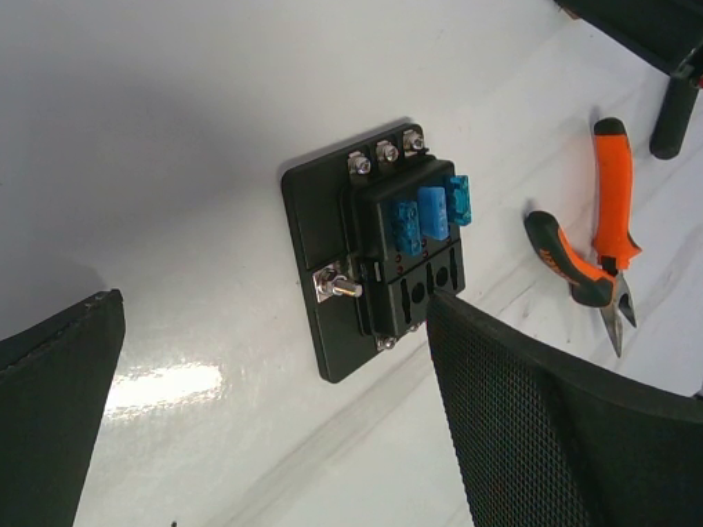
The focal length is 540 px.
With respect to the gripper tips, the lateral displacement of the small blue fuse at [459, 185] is 74 millimeters to the right.
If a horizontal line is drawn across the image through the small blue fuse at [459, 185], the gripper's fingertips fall below it.
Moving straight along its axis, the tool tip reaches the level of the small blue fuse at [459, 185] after 57 millimeters.
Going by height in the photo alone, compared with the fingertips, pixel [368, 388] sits lower.
